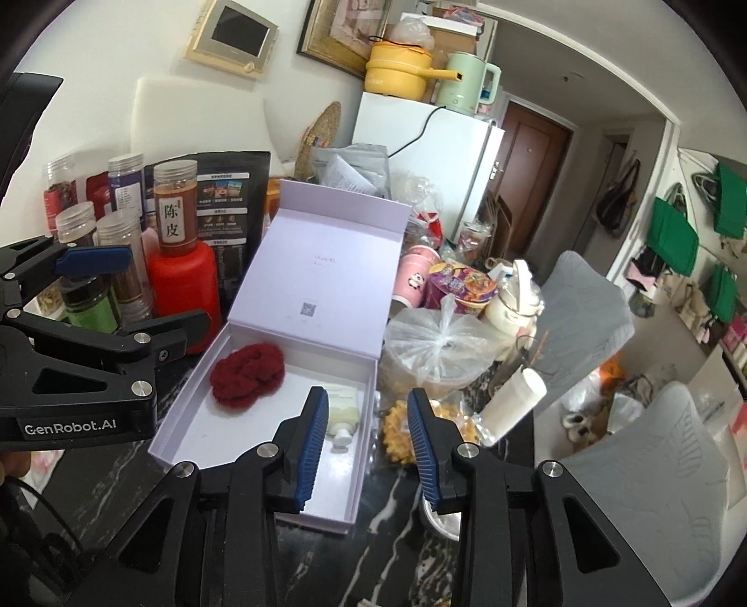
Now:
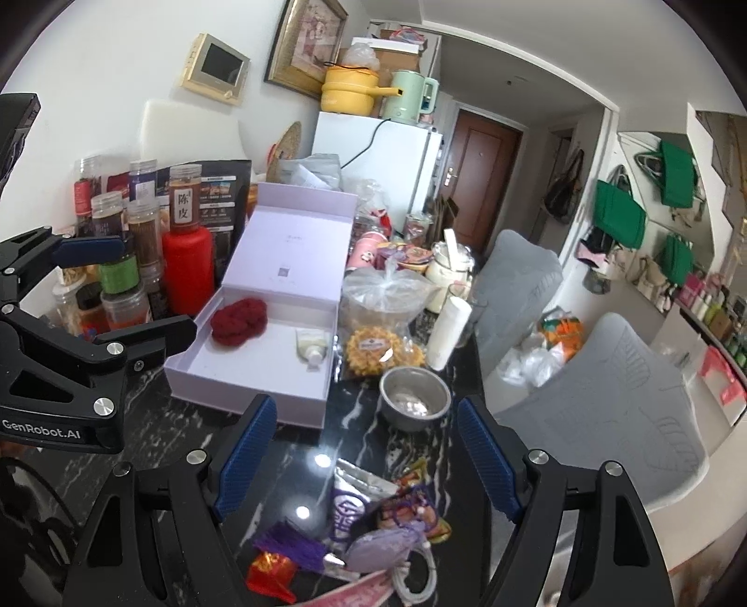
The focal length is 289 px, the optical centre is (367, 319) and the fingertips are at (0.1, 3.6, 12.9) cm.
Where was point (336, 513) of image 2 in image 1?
out of view
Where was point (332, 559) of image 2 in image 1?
out of view
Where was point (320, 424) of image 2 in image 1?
[344, 528]
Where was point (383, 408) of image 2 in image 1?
[419, 508]
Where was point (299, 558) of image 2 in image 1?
out of view
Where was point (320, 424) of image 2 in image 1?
[343, 528]
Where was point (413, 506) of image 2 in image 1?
out of view
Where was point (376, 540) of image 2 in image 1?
out of view
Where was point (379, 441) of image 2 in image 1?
[412, 548]
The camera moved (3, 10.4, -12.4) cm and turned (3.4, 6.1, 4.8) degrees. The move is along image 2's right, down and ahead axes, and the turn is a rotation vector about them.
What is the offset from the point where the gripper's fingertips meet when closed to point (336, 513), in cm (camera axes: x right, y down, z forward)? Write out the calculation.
Match in image 1: out of view, so can't triangulate
Depth ≈ 22.0 cm
Right of the camera ≈ -2.8 cm
Down from the camera ≈ 17.9 cm
Offset = (right, down, depth) - fingertips = (-2.8, 17.9, 22.0) - (0.1, 3.6, 12.9) = (-2.9, 14.3, 9.1) cm
Is that point where the fingertips would close? no
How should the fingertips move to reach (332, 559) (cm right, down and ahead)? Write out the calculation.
Match in image 1: out of view, so can't triangulate
Depth ≈ 19.0 cm
Right of the camera ≈ -3.1 cm
Down from the camera ≈ 21.5 cm
Offset = (right, down, depth) - fingertips = (-3.1, 21.5, 19.0) - (0.1, 3.6, 12.9) = (-3.2, 17.9, 6.1) cm
Is that point where the fingertips would close? no
